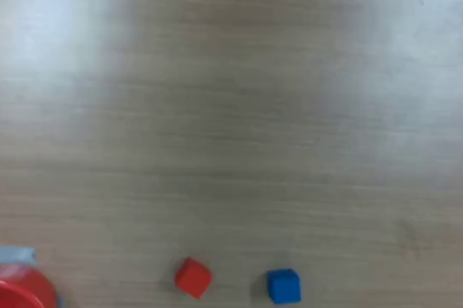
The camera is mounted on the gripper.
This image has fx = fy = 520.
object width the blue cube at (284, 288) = 3.1 cm
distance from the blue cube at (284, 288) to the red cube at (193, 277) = 8.9 cm
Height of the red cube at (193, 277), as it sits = 2.8 cm
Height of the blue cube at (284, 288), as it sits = 2.6 cm
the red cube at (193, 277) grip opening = 3.0 cm
